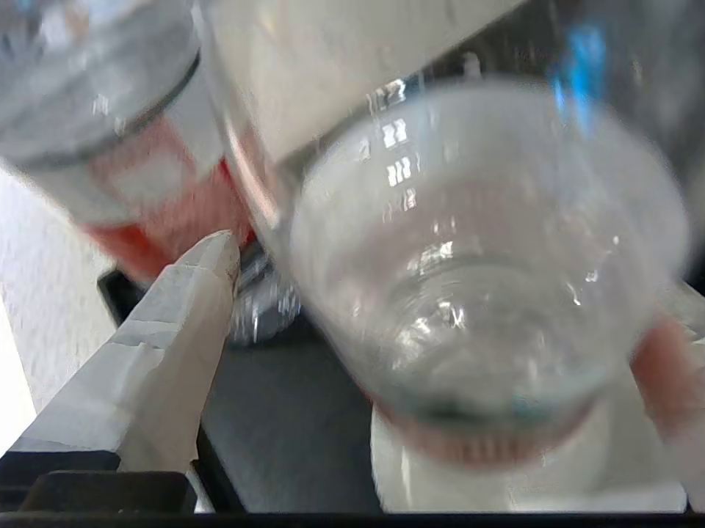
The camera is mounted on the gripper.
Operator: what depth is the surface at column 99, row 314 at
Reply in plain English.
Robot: That's 265 millimetres.
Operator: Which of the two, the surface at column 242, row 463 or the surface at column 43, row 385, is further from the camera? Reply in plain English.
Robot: My answer is the surface at column 43, row 385.
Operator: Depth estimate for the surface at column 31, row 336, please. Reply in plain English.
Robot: It's about 272 millimetres away.
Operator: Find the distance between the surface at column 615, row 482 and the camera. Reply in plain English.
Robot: About 165 millimetres.
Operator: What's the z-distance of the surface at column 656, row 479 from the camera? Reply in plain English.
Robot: Depth: 163 millimetres.
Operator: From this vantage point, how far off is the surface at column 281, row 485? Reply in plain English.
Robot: It's roughly 195 millimetres from the lens.
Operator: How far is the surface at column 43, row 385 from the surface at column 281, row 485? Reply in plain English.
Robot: The distance is about 146 millimetres.
